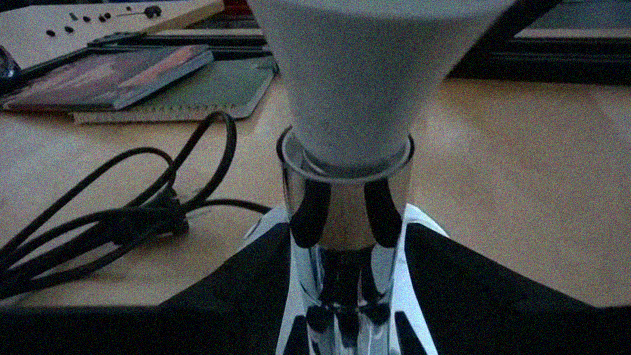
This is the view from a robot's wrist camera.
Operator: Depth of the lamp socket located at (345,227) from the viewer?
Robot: 3.2 in
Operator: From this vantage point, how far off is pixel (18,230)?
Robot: 7.5 in
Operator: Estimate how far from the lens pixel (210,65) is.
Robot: 14.3 in
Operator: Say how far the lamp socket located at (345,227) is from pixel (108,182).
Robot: 8.2 in
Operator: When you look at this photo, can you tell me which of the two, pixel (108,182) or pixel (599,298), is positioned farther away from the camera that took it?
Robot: Pixel (108,182)
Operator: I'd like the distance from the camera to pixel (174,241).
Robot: 6.9 in
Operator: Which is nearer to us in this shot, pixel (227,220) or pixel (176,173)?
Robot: Pixel (227,220)
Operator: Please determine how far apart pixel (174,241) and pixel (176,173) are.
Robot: 2.6 in
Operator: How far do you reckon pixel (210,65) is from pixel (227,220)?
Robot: 9.7 in
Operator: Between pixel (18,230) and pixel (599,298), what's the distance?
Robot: 12.0 in
